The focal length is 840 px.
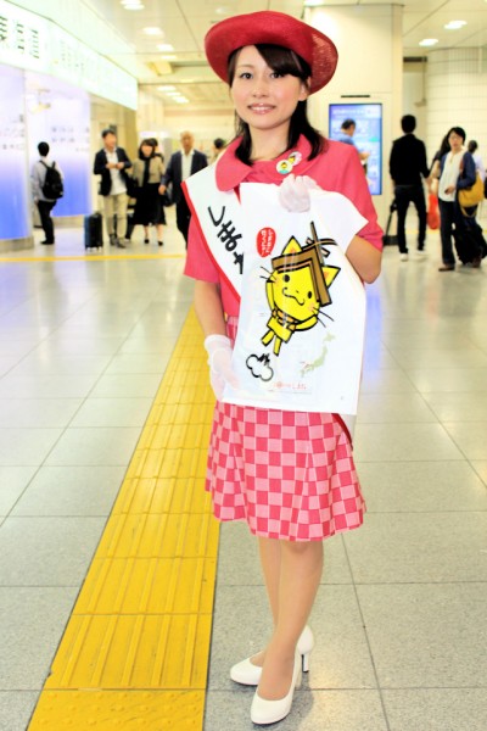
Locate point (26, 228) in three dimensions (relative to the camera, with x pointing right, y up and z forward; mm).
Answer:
(-3194, 2013, 12289)

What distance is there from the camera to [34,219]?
56.6 ft

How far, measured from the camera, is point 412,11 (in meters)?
12.0

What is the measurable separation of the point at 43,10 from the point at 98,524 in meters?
10.3

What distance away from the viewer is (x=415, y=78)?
18.4 m

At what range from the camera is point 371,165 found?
11672mm

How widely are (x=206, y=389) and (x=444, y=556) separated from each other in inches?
84.3

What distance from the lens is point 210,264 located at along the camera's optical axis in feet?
5.87

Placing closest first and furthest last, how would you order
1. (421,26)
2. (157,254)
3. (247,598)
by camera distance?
(247,598) < (157,254) < (421,26)

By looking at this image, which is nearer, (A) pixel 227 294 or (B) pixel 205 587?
(A) pixel 227 294

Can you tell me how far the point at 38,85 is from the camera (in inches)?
640

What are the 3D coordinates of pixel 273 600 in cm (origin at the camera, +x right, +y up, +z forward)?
(7, -53, 189)

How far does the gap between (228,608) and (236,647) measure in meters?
0.19

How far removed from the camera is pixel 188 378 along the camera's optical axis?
15.4 feet

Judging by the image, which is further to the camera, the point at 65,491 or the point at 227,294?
the point at 65,491

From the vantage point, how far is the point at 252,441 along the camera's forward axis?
5.61 feet

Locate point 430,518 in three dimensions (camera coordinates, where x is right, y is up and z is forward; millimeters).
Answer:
(627, -513, 2805)

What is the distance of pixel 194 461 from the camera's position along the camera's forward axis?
134 inches

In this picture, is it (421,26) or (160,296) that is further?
(421,26)

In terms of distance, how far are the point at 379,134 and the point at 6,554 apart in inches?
388

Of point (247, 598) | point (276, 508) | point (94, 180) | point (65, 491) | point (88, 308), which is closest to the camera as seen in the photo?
point (276, 508)

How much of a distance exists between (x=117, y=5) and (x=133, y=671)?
1101 centimetres

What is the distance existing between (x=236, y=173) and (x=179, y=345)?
3.94m
